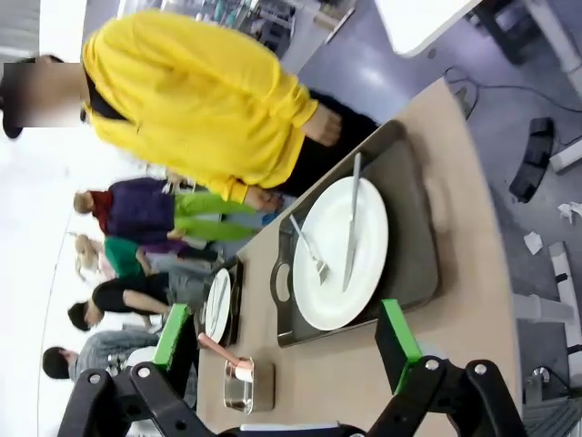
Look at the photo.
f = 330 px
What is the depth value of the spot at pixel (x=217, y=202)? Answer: That's 2.99 m.
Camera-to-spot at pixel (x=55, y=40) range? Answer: 3.08 m.
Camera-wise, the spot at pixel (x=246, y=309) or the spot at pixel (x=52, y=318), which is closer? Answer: It's the spot at pixel (x=246, y=309).
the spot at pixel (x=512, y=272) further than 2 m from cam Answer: No.
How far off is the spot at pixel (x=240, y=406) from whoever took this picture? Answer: Somewhere near 0.71 m.
